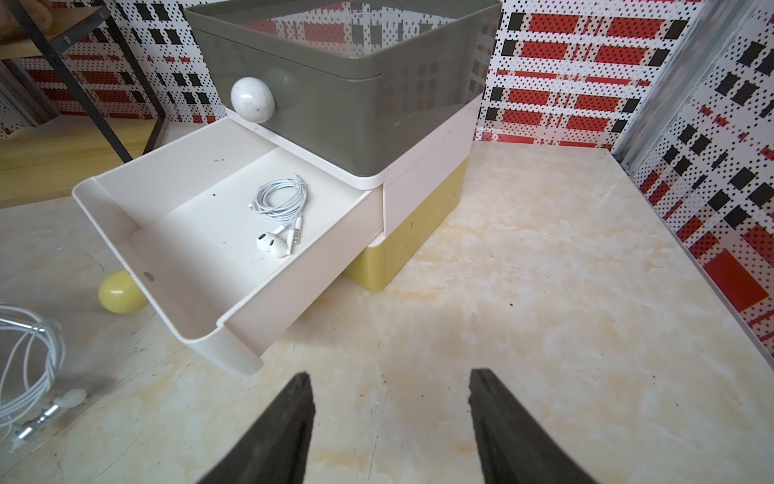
If a scanner read this picture from top to bottom, which of the yellow knob at pixel <122, 298> or the white knob at pixel <251, 96> would get scanned last?
A) the yellow knob
B) the white knob
A)
Which side of the white knob at pixel <251, 96> is the yellow knob at pixel <122, 298> not on, right or left?
A) right
B) left
A)
Someone meant to say 'the left one' of the yellow knob at pixel <122, 298> and the white knob at pixel <251, 96>, as the camera sees them, but said 'the right one' by mistake. Which did they intend, the yellow knob at pixel <122, 298> or the white knob at pixel <251, 96>?
A) the yellow knob
B) the white knob
A)
